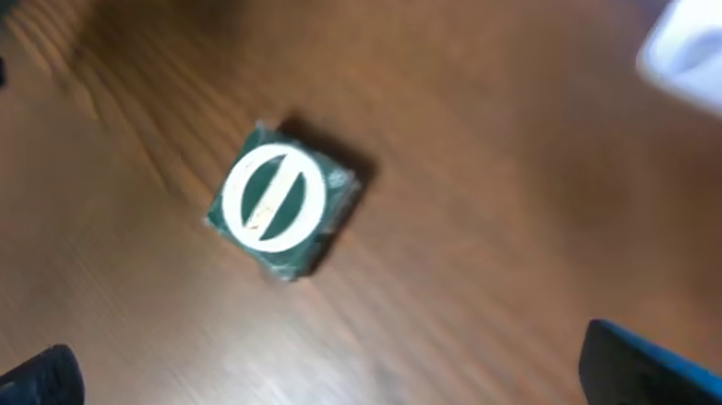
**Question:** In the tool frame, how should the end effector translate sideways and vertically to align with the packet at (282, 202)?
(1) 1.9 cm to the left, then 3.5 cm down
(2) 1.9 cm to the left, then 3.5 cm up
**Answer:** (1) 1.9 cm to the left, then 3.5 cm down

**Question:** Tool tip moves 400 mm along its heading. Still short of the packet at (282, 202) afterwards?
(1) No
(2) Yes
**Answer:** (1) No

